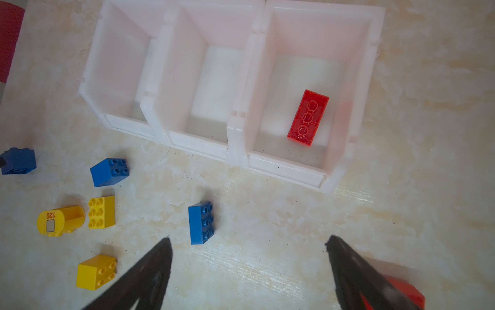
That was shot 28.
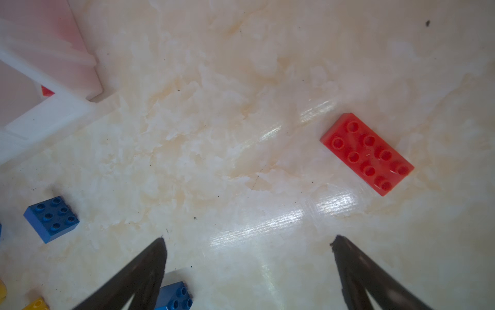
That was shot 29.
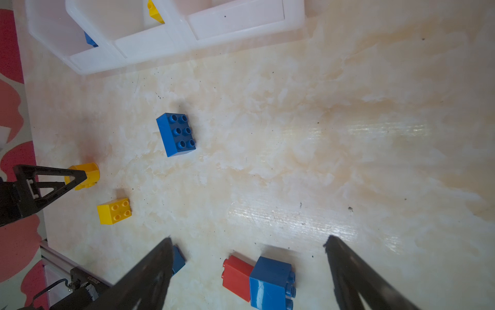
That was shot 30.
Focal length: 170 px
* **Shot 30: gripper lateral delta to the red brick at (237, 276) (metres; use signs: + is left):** 0.013
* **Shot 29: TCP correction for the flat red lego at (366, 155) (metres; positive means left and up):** [-0.098, 0.020]
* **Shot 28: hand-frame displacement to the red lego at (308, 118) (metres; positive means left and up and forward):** [-0.080, 0.018, 0.157]
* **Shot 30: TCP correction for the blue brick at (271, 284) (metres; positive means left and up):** [-0.024, -0.103]
